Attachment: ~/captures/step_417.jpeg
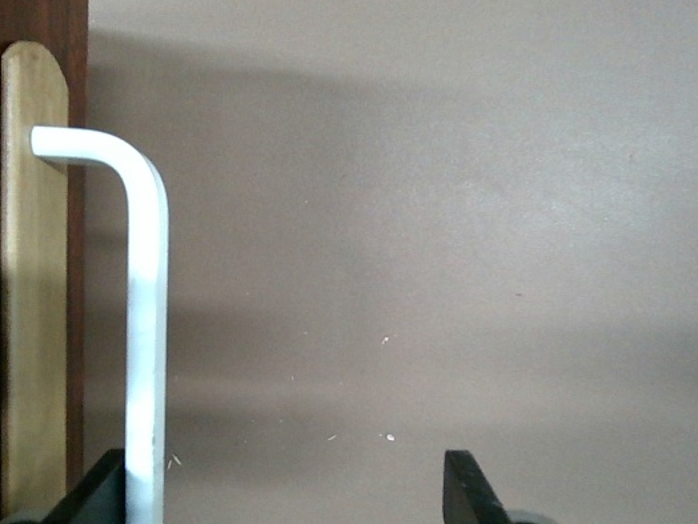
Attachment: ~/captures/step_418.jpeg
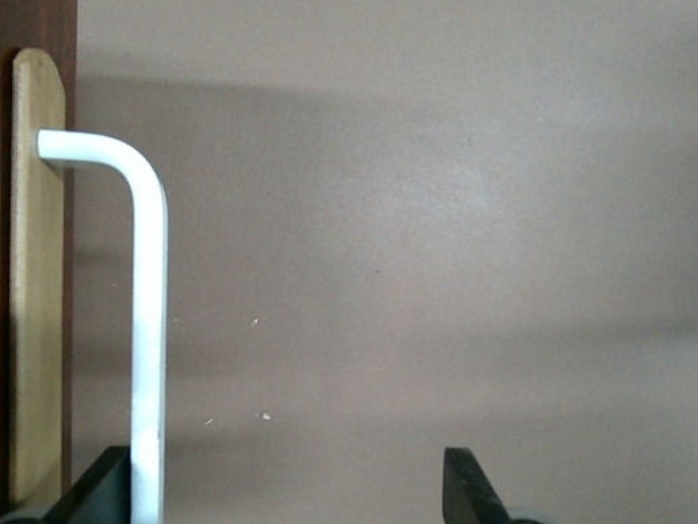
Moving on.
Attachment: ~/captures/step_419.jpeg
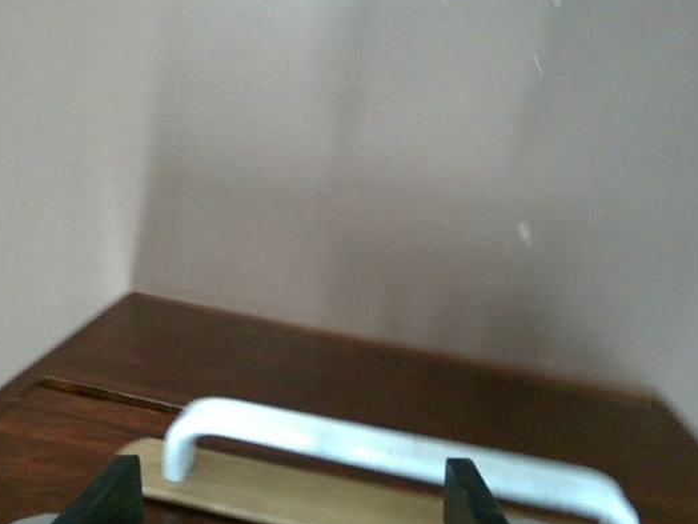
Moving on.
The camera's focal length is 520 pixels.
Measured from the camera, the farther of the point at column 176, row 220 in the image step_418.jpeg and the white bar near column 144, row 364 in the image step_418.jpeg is the point at column 176, row 220 in the image step_418.jpeg.
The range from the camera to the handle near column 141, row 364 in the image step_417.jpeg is 5.0 inches.
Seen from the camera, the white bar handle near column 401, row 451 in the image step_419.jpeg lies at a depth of 7.1 inches.
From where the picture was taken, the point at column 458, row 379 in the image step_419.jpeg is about 12.2 inches away.
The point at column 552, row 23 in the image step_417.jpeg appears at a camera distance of 11.3 inches.
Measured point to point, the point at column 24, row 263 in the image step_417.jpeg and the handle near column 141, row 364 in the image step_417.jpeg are 1.6 inches apart.
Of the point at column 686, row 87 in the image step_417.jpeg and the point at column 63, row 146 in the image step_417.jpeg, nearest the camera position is the point at column 63, row 146 in the image step_417.jpeg.
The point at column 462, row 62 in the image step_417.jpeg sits 11.2 inches from the camera.
